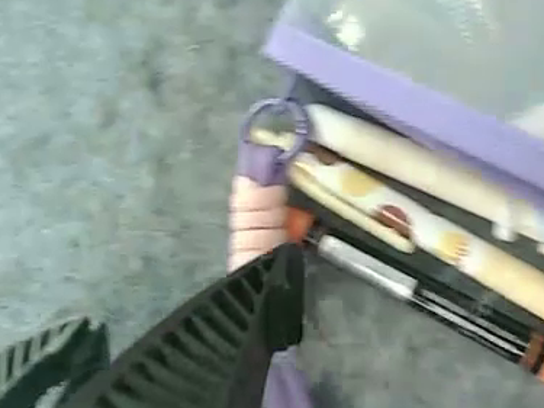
The distance from the camera to the point at (287, 188) is 20.0 centimeters.
The point at (357, 314) sits 19.8 centimeters from the camera.
The distance between the lens and the point at (321, 111) is 19.1 centimeters.
In camera coordinates, the point at (386, 273) has a depth of 18.4 centimeters.
As the crow flies, the point at (322, 176) to the point at (321, 111) is 2.0 centimeters.
From the viewpoint of this photo, the point at (322, 176) is 18.8 centimeters away.
From the lens, the point at (369, 218) is about 18.5 centimeters away.
